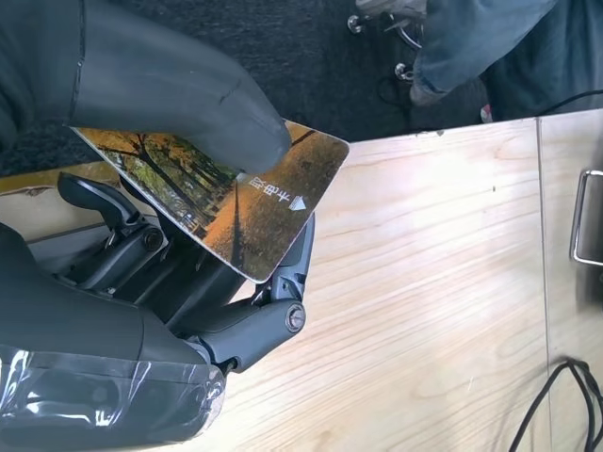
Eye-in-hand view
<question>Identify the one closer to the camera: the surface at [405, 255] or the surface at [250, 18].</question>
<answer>The surface at [405, 255] is nearer the lens.</answer>
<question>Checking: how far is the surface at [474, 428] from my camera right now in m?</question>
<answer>Depth: 0.330 m.</answer>
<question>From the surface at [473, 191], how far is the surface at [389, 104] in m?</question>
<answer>1.011 m or so.</answer>
